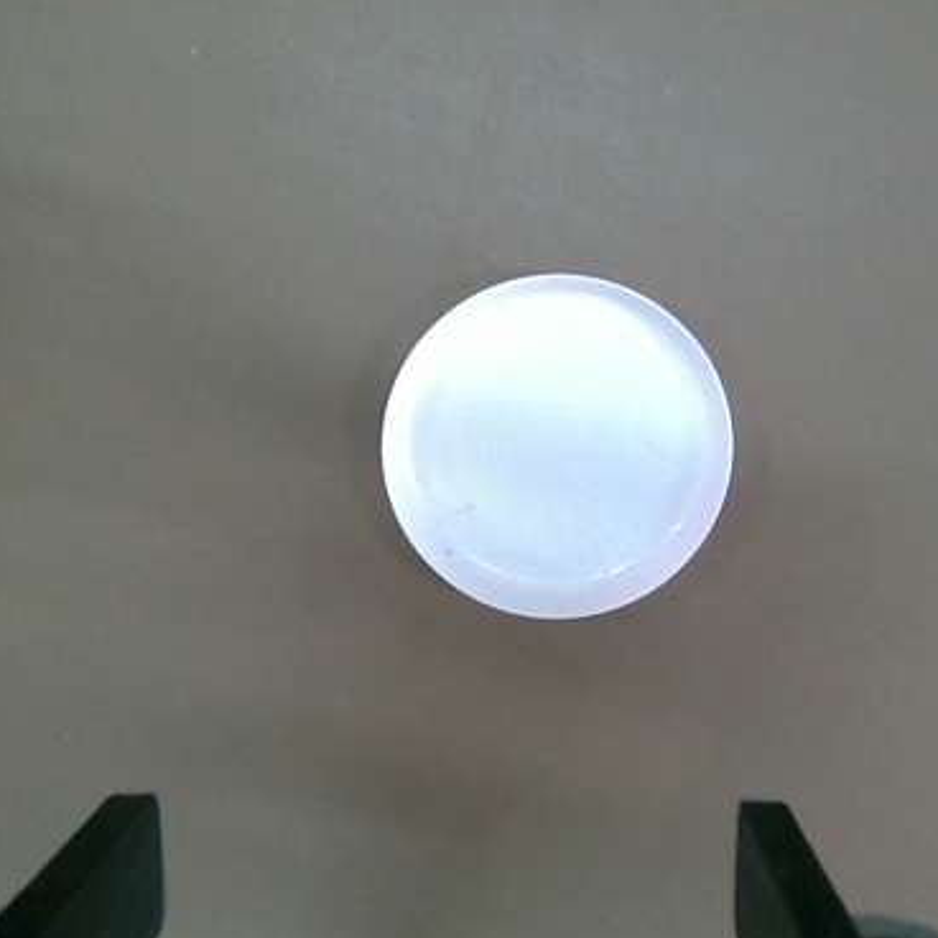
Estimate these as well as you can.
Operator: What is the remaining forward travel for the fingers to reach the round plate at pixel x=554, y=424? No need to be exact.
Robot: Something like 15 inches.
Operator: Does the ray from the fingers go within 1 inch of the round plate?
Robot: No
